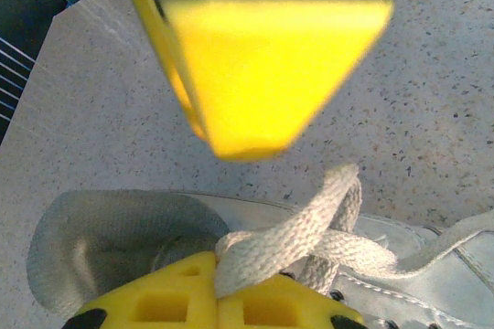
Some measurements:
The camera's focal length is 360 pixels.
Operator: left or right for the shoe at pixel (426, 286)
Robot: right
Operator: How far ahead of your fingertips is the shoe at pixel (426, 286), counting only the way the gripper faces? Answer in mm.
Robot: approximately 7 millimeters
